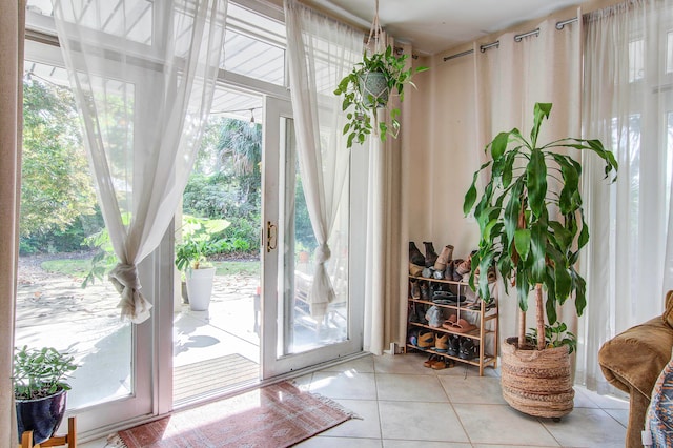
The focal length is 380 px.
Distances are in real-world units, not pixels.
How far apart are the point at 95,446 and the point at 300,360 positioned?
1.30m

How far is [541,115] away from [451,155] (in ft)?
3.81

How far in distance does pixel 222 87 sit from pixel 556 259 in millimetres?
2266

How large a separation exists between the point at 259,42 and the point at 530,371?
2.67 metres

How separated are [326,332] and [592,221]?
203cm

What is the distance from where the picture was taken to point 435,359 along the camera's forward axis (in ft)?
9.87

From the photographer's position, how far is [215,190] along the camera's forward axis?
5.12 metres

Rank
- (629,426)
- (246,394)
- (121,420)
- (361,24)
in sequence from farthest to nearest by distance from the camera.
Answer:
(361,24) > (246,394) > (121,420) > (629,426)

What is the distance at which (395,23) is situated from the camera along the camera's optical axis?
294cm

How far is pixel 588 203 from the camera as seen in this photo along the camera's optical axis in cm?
256

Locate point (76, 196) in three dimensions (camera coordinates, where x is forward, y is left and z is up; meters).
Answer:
(1.86, 1.27, 0.14)

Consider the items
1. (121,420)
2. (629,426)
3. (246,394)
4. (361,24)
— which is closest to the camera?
(629,426)

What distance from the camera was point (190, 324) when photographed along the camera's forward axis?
402 cm

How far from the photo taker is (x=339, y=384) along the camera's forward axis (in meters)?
2.60

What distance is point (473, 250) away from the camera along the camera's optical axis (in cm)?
310

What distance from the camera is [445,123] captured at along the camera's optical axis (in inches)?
133

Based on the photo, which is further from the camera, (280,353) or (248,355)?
(248,355)

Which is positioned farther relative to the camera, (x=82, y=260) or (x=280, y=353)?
(x=280, y=353)

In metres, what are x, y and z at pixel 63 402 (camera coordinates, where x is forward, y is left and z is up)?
(1.59, 1.14, -0.75)

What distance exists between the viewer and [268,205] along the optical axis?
101 inches

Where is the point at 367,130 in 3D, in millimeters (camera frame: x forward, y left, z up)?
(2385, -194, 582)

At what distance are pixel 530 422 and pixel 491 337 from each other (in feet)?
2.94
